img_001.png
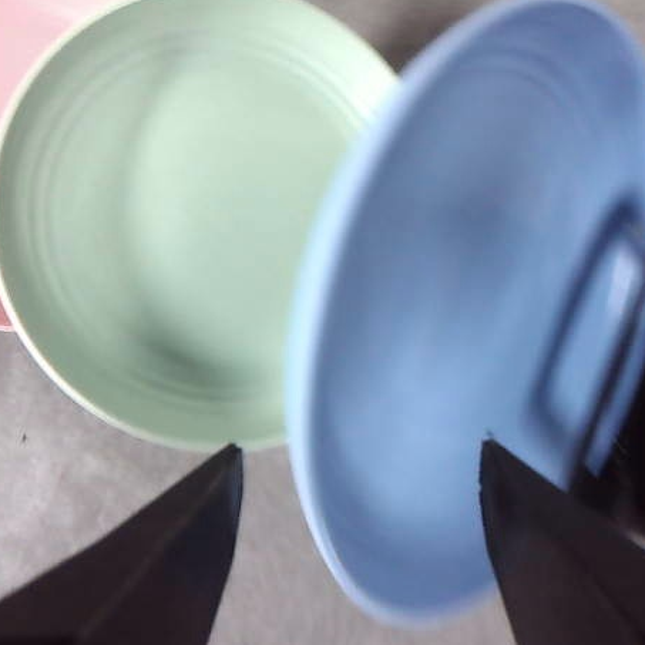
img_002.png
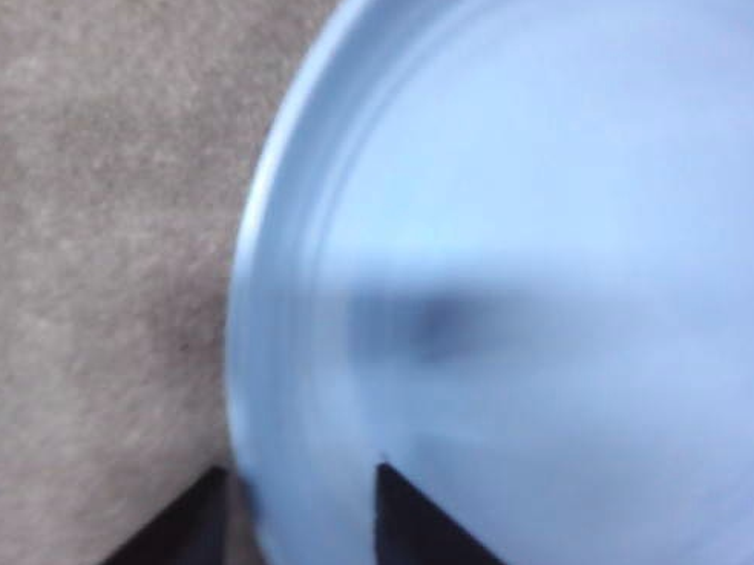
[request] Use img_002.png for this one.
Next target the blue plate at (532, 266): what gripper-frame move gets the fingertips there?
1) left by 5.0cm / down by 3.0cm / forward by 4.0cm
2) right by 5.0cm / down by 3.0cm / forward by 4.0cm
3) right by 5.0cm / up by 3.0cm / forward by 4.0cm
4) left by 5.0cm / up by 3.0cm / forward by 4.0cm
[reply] 3
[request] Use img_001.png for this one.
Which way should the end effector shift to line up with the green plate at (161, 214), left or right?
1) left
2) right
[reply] 1
